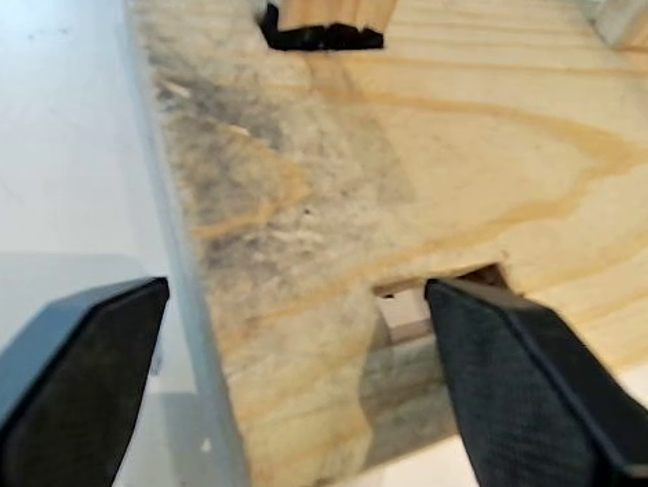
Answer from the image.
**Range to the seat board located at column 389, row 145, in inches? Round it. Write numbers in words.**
five inches

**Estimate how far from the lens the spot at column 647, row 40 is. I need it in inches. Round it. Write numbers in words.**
eight inches

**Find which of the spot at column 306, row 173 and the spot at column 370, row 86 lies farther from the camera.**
the spot at column 370, row 86

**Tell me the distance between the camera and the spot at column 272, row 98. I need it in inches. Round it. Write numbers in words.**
five inches

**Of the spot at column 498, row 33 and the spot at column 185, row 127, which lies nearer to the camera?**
the spot at column 185, row 127

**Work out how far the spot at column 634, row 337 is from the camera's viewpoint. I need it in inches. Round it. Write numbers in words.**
five inches

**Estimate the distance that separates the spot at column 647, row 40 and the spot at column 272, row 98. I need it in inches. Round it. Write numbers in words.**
eight inches

